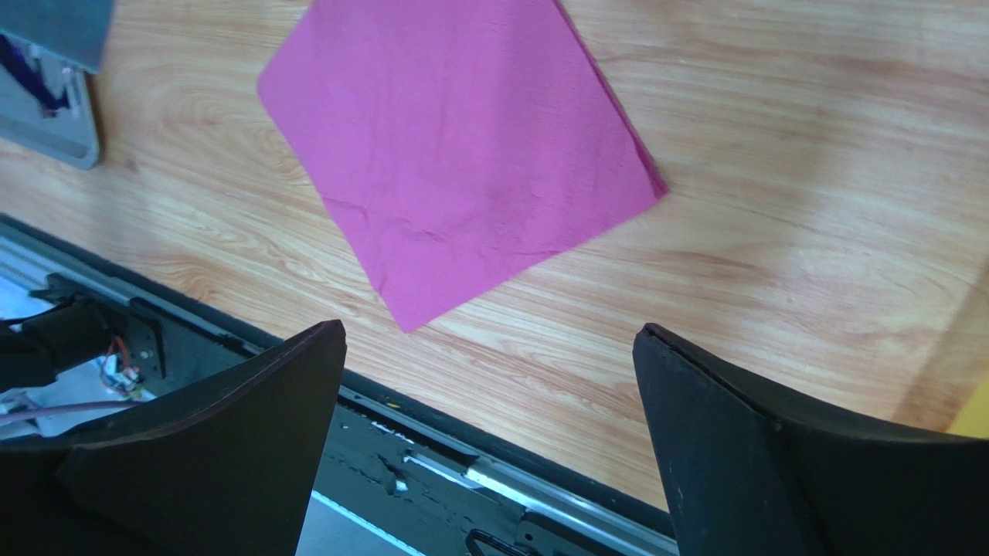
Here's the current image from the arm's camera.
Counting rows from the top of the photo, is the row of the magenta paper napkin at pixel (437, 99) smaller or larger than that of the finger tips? smaller
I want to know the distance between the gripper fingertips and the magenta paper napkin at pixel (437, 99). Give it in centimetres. 18
